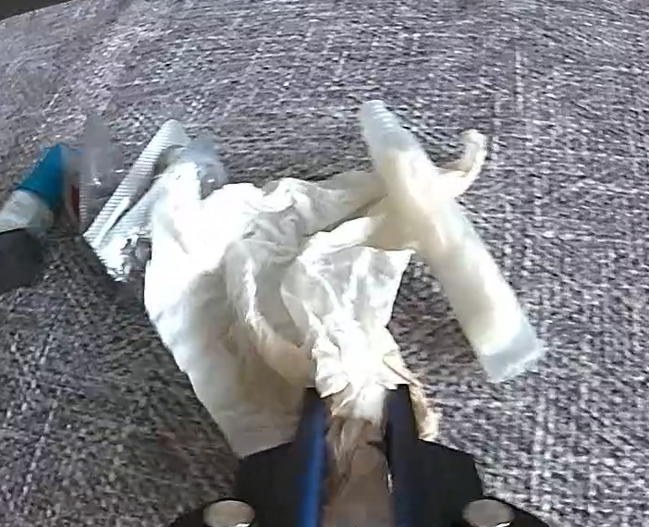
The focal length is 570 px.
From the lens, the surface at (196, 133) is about 8.0 inches away.
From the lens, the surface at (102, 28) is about 10.7 inches away.
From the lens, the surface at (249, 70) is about 8.7 inches away.
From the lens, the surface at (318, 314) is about 5.1 inches away.
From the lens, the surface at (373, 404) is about 4.5 inches away.
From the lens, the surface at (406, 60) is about 8.1 inches away.
